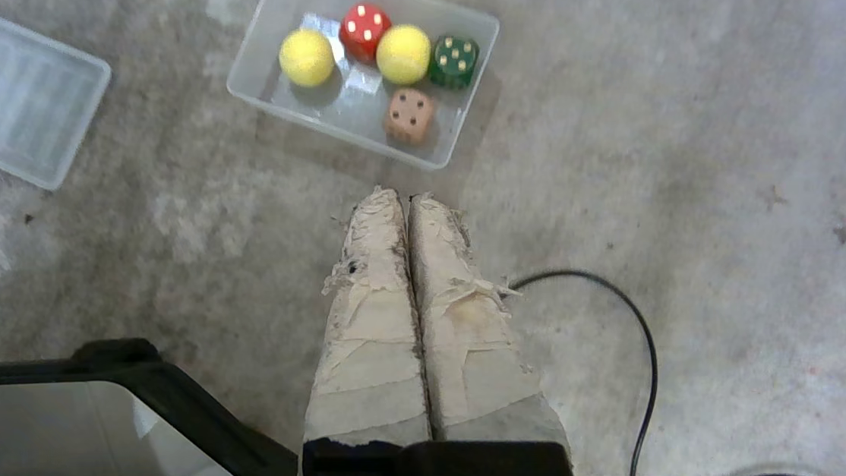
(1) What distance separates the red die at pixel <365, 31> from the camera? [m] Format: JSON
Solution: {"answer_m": 0.56}
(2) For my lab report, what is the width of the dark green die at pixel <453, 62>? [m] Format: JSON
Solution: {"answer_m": 0.05}
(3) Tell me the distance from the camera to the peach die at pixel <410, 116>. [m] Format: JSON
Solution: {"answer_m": 0.55}
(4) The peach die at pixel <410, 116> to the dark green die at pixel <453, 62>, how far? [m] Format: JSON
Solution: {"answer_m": 0.08}
